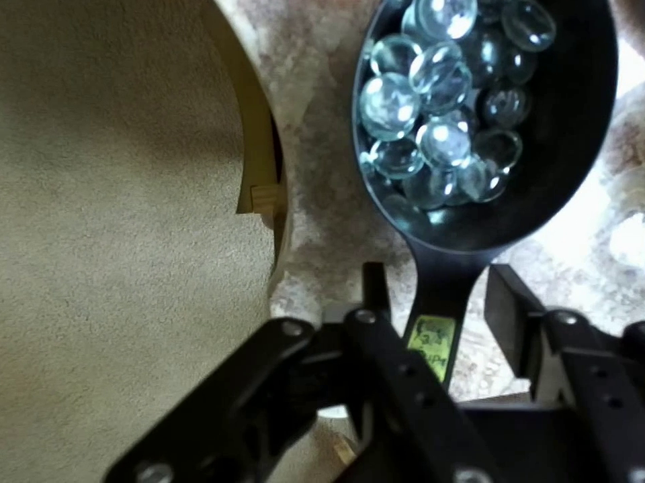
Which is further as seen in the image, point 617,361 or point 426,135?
point 426,135

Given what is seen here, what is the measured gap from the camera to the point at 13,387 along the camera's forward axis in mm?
795

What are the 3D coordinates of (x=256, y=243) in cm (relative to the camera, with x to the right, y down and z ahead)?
(-10.2, 0.4, 76.9)

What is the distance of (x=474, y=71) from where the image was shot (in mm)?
167

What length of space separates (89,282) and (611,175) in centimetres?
73.7

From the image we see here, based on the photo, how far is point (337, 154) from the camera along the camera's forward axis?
181mm

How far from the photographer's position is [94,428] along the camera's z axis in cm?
83.5

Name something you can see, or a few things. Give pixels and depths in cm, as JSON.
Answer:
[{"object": "black ladle", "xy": [568, 154], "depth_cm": 16.6}, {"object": "yellow-green label", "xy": [433, 339], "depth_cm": 16.4}, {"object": "mottled table", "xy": [326, 229], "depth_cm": 18.9}]

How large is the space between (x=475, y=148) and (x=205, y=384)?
0.124 metres

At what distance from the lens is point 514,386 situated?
0.717 ft

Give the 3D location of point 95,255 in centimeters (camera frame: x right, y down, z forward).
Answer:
(-33.5, 2.0, 74.7)

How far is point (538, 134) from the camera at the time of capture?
0.175m

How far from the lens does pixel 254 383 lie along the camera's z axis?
0.100 m

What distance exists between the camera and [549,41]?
6.14 inches

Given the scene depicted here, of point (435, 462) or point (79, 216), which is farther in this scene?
point (79, 216)

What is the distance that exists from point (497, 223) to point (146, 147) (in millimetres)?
635

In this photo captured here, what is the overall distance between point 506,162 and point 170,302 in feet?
2.262
